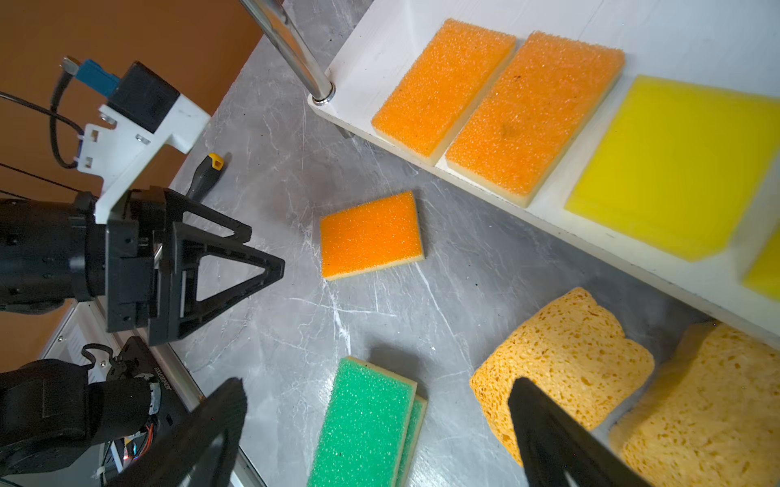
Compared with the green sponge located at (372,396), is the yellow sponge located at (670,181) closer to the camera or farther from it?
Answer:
closer
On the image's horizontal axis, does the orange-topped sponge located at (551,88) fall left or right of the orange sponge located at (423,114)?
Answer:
right
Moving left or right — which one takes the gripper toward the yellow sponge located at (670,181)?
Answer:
right
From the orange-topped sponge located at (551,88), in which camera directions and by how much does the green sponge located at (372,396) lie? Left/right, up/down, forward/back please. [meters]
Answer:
0.129 metres left, then 0.222 metres down, then 0.028 metres forward
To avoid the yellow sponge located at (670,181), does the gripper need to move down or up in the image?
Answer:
down
